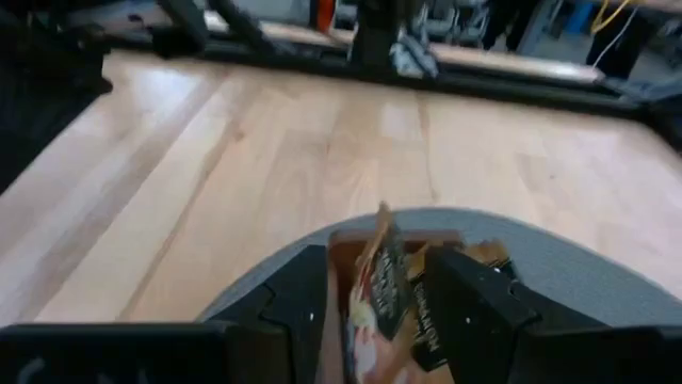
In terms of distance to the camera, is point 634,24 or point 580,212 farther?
point 634,24

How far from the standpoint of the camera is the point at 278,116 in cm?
36.5

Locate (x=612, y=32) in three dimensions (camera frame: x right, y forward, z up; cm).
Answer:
(132.7, 168.9, 80.0)

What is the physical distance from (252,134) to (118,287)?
17.8 centimetres

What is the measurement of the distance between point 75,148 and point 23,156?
0.164 m

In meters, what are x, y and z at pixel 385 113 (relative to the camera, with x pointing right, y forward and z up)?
(0.048, 0.393, 0.092)

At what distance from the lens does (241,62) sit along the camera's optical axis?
44.3 centimetres

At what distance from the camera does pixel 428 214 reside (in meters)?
0.278

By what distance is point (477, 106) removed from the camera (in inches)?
16.93

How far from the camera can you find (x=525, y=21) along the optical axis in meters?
1.894

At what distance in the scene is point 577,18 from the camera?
293.9cm

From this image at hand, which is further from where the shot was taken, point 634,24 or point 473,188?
point 634,24

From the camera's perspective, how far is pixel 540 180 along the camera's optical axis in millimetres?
327

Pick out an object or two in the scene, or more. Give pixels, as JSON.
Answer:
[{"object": "upright sachet", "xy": [379, 278]}]

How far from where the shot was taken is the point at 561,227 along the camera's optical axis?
0.282m

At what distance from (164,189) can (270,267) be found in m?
0.114

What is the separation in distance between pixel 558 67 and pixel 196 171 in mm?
539

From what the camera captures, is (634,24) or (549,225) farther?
(634,24)
